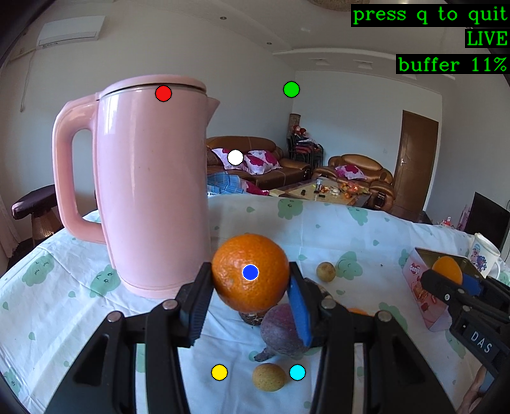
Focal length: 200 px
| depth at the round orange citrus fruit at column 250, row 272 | 0.096m |
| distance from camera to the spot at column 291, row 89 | 3.906m |
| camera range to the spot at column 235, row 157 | 2.366m |
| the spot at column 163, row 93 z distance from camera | 0.127m |
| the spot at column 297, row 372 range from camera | 0.129m |
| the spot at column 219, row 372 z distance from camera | 0.126m |
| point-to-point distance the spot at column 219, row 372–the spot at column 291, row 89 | 5.084m |
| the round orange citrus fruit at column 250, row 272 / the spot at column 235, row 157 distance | 2.408m |
